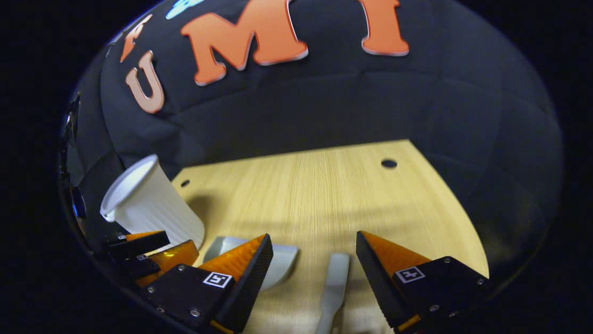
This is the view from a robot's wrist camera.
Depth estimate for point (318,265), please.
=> About 0.239 meters
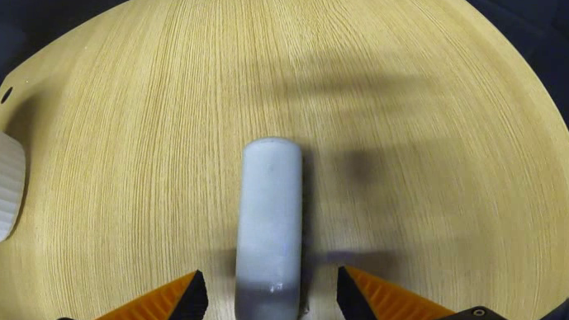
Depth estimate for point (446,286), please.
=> About 0.140 meters
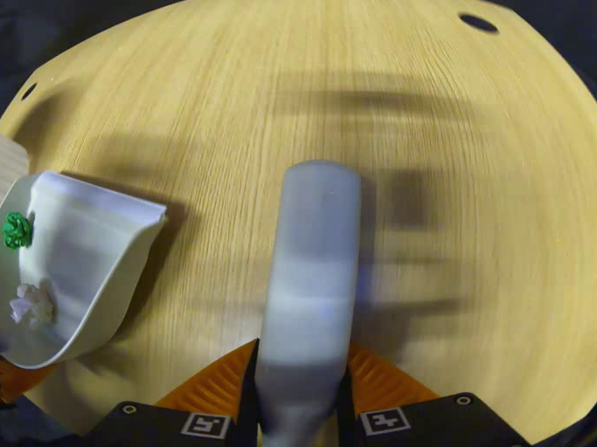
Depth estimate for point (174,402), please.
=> About 0.076 meters
